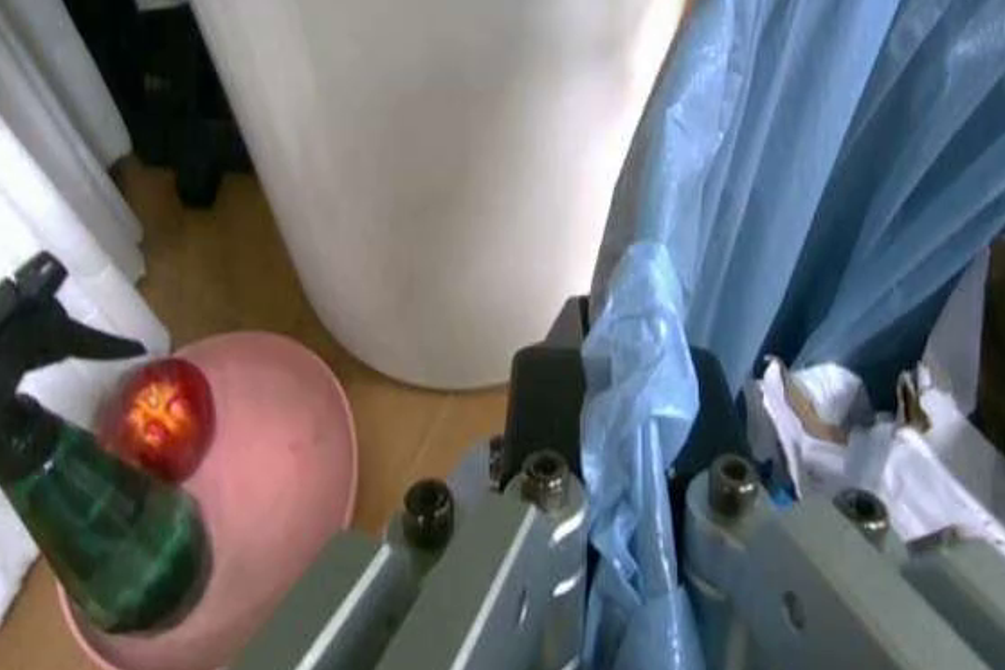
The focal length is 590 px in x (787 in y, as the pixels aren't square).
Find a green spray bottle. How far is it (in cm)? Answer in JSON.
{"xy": [119, 534], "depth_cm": 35.4}
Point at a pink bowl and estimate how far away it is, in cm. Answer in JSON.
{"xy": [276, 479], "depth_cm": 45.9}
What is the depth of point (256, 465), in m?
0.46
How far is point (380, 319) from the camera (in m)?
0.46
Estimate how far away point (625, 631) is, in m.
0.09
